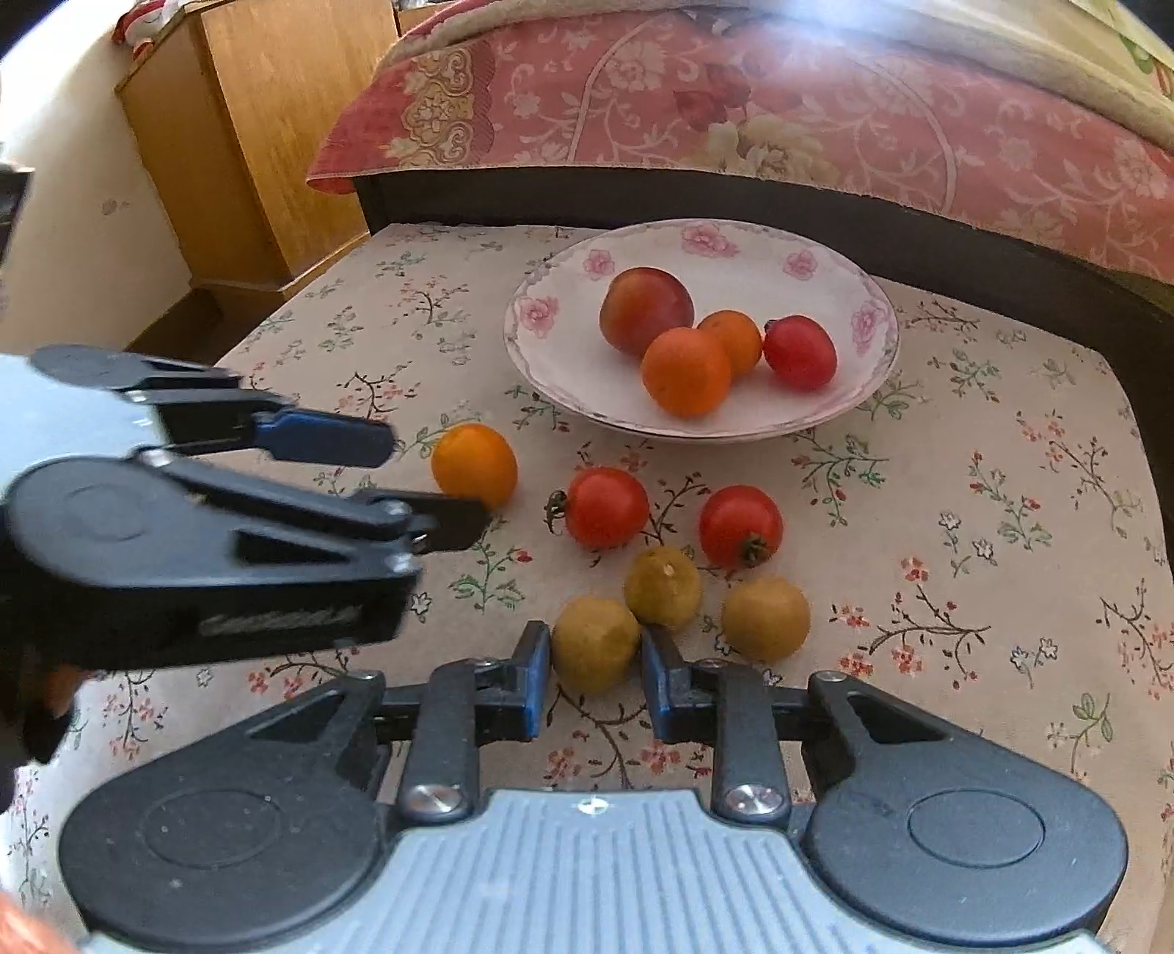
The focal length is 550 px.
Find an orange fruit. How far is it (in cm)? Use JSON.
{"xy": [687, 372], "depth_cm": 20.2}
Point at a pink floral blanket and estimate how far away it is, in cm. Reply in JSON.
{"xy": [719, 91], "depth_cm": 25.4}
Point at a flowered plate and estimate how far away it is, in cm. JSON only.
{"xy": [764, 273], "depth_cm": 27.2}
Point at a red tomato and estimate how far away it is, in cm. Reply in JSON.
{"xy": [797, 349], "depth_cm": 20.8}
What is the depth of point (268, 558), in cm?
9.1
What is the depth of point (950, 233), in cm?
23.8
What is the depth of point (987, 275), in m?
0.241
